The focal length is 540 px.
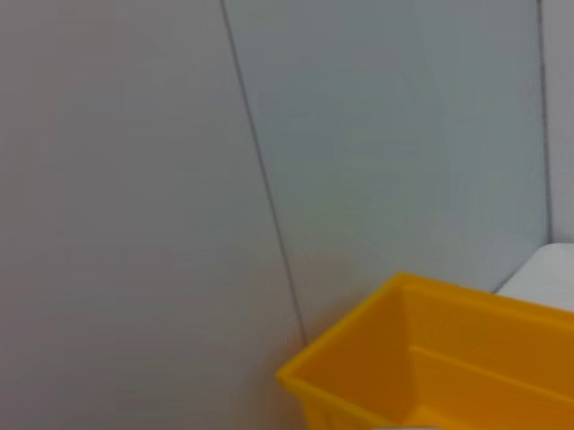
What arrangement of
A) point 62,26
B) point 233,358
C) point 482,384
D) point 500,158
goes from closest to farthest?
point 62,26
point 233,358
point 482,384
point 500,158

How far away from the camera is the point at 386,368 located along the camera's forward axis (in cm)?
40.8

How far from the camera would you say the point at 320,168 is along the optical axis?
38.5cm

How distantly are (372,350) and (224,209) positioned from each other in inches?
6.13

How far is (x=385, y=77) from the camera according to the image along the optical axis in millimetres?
420

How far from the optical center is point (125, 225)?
0.944 feet

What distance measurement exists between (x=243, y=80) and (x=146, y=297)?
14.0 cm

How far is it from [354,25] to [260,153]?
12.4 centimetres

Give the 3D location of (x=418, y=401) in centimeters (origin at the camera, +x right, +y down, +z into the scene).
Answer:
(11.0, 14.8, 44.0)

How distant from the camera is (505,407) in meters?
0.385

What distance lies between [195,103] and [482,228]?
1.189 ft

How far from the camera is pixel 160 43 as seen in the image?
0.951 ft

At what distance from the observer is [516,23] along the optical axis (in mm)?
547

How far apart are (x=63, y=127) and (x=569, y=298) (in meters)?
0.504

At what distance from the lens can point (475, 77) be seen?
0.510m

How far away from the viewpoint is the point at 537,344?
352 mm

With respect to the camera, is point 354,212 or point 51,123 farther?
point 354,212

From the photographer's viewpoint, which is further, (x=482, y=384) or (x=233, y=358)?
(x=482, y=384)

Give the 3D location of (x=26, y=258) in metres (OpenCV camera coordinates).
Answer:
(-0.118, 0.019, 0.256)

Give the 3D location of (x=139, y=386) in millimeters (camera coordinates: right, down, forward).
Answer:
(-78, 94, 306)

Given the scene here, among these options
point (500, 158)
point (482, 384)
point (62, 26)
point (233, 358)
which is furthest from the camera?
point (500, 158)

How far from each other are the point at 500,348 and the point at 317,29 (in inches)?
9.75

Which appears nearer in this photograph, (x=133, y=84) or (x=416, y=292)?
(x=133, y=84)
